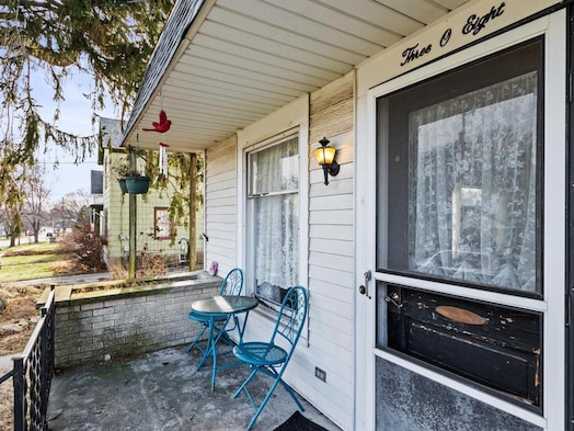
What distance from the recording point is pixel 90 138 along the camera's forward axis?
16.8 feet

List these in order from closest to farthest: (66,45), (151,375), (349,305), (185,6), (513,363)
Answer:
(513,363)
(185,6)
(349,305)
(151,375)
(66,45)

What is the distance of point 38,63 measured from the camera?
414 centimetres

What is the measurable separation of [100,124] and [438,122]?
499cm

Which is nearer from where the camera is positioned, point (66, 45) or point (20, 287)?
point (66, 45)

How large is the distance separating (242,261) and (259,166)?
44.9 inches

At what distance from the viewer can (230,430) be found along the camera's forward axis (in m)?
2.47

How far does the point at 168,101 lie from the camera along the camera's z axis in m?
3.03

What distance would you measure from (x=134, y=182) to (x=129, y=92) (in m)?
1.42

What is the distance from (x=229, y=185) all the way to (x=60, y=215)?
2075 centimetres

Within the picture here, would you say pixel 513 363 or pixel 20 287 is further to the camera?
pixel 20 287

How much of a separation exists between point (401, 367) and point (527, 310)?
810 millimetres

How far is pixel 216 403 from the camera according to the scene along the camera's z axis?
2832mm

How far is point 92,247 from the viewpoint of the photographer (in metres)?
10.3

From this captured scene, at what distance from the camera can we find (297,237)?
3185mm

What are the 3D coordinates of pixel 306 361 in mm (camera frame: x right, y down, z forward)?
(158, 1223, 2881)

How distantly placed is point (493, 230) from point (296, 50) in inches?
59.4

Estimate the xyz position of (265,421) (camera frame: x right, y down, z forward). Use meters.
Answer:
(-0.16, 1.55, 2.57)

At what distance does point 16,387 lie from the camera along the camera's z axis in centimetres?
169

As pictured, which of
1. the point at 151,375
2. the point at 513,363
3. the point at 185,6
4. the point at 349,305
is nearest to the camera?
the point at 513,363

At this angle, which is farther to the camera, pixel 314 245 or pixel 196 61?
pixel 314 245

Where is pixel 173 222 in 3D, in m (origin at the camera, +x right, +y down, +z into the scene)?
(-1.95, 0.11, 5.83)

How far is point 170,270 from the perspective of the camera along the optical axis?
9380 mm
